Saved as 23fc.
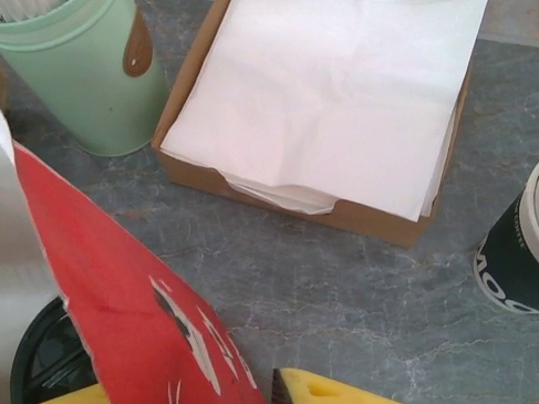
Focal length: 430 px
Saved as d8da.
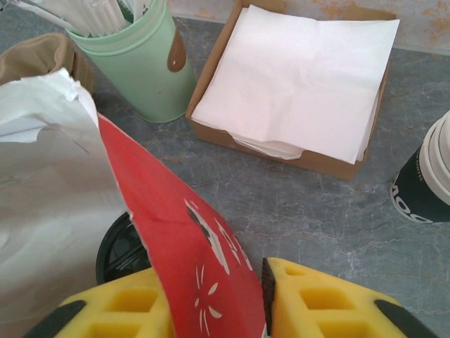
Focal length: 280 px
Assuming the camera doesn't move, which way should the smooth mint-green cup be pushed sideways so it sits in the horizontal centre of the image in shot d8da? Right
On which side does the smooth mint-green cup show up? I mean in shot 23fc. Left
